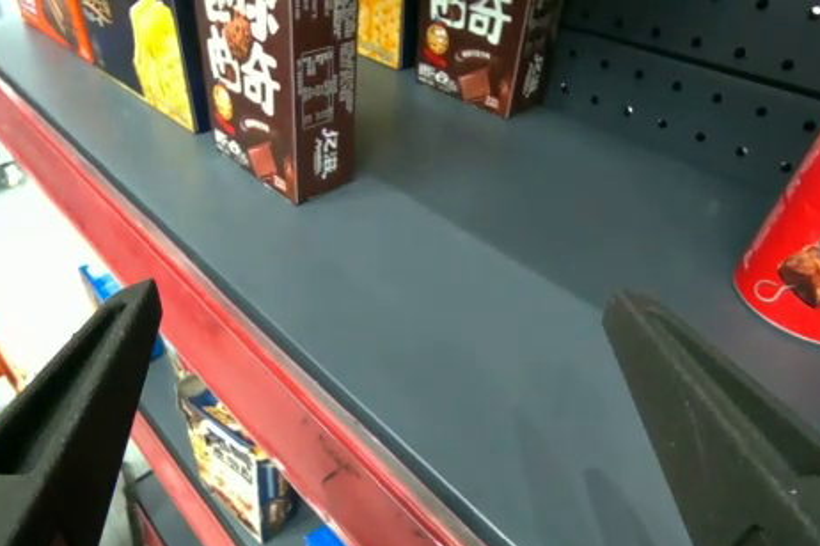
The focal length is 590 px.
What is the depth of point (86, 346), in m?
0.100
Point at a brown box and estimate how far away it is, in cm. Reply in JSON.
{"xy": [279, 43], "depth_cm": 28.4}
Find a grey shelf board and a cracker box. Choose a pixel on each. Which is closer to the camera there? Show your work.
Grey shelf board: pixel (428, 284), depth: about 29.7 cm
Cracker box: pixel (238, 472), depth: about 56.3 cm
Depths: 29.7 < 56.3
Answer: grey shelf board
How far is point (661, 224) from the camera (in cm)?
32.9
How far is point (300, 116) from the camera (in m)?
0.304
